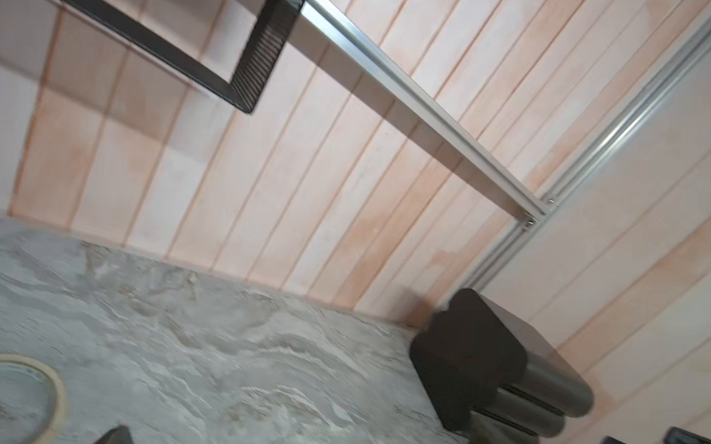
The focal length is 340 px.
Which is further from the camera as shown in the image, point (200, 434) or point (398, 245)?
point (398, 245)

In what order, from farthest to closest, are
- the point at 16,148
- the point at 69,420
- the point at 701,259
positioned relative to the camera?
1. the point at 701,259
2. the point at 16,148
3. the point at 69,420

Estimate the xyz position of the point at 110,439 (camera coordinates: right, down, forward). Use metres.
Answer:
(-0.061, 0.051, 0.073)

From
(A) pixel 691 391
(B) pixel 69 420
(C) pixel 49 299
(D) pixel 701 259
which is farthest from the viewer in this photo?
(D) pixel 701 259

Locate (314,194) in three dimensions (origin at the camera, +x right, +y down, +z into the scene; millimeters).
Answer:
(-73, -41, 577)

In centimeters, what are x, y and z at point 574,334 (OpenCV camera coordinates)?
(43.0, 21.4, 75.7)

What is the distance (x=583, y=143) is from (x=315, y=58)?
0.626m

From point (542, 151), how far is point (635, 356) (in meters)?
0.390

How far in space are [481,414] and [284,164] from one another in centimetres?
48.9

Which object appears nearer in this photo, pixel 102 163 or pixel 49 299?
pixel 49 299

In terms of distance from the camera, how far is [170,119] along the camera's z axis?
0.411 meters

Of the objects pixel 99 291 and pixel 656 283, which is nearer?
pixel 99 291

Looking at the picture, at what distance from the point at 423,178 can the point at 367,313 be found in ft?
1.031

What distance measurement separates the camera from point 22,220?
1.214ft

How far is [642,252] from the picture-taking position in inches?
28.90

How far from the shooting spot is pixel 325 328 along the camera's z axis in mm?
591

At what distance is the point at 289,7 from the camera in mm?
306

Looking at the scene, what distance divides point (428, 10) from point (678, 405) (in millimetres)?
712

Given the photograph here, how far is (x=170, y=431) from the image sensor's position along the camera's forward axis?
0.932 ft

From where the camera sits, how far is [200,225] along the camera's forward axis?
49.9 centimetres

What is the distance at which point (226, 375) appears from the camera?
0.376m

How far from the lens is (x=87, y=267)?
359 millimetres

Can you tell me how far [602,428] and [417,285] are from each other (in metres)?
0.399
